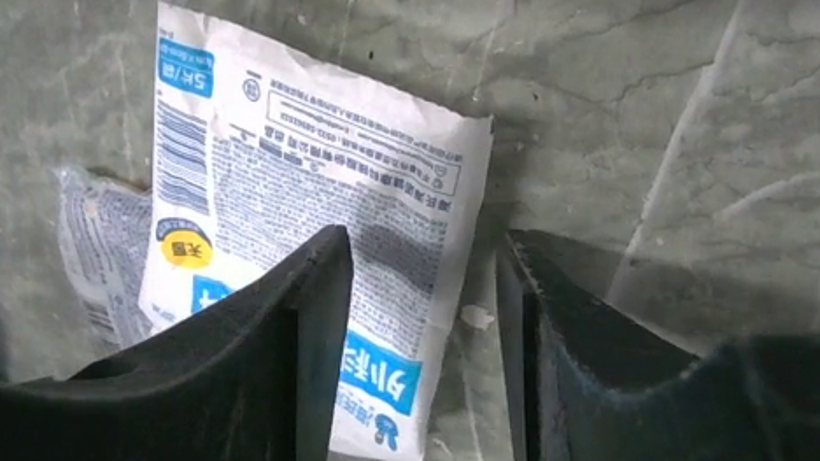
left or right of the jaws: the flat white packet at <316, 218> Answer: Left
